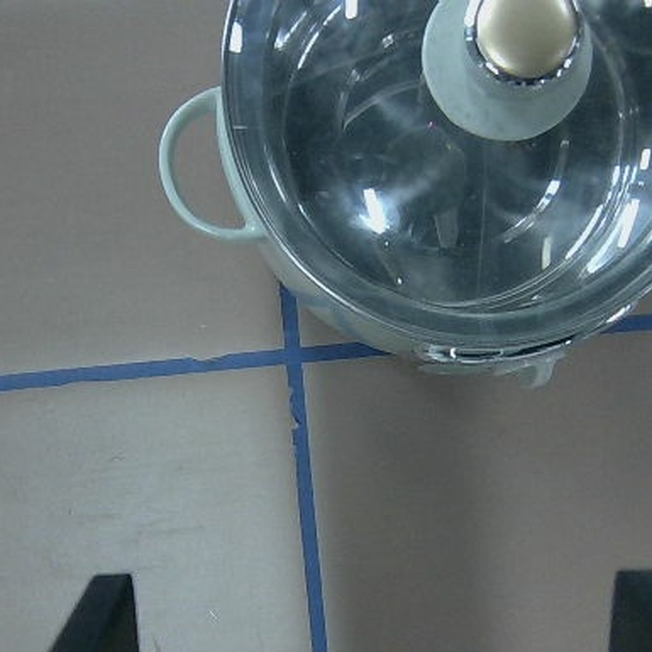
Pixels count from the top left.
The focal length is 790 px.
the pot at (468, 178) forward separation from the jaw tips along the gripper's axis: 0.32 meters
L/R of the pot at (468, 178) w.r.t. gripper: right
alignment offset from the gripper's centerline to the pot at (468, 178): right: 0.07 meters, up: 0.10 meters
